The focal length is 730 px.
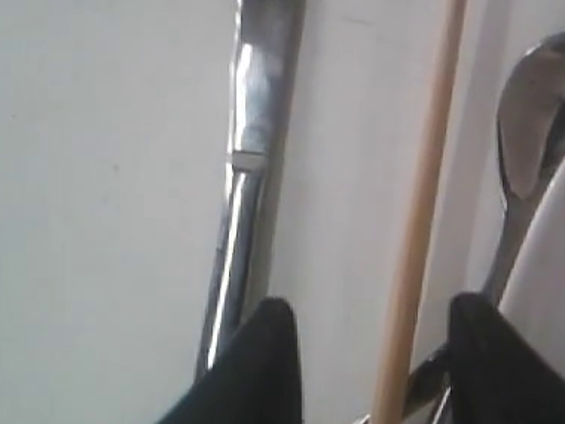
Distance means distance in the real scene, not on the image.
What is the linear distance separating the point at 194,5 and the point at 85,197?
0.200 ft

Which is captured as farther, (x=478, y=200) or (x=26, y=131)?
(x=26, y=131)

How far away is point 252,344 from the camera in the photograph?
12.0 cm

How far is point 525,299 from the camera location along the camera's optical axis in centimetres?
16.4

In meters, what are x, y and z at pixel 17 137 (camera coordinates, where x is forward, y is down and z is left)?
(0.218, -0.021, 0.075)

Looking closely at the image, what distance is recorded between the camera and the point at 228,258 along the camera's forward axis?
19.5cm

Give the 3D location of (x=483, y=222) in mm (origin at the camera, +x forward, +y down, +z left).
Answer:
(176, 3, -49)

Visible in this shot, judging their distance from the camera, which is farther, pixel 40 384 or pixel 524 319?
pixel 40 384

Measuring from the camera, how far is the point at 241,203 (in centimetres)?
19.5

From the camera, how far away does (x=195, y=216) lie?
199 millimetres

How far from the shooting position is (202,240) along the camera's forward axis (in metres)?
0.198

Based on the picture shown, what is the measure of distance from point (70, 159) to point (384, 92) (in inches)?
3.54

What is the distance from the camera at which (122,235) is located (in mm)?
205

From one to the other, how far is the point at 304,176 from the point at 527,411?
0.109 m

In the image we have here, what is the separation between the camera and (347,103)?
0.189 meters

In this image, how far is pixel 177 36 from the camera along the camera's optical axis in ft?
0.677

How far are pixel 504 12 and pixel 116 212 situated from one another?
0.379ft

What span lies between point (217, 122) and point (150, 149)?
0.020 meters

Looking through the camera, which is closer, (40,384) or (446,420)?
(446,420)

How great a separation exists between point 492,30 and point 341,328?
8.4cm

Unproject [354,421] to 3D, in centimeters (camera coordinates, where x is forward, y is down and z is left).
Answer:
(18.1, 5.2, -1.8)
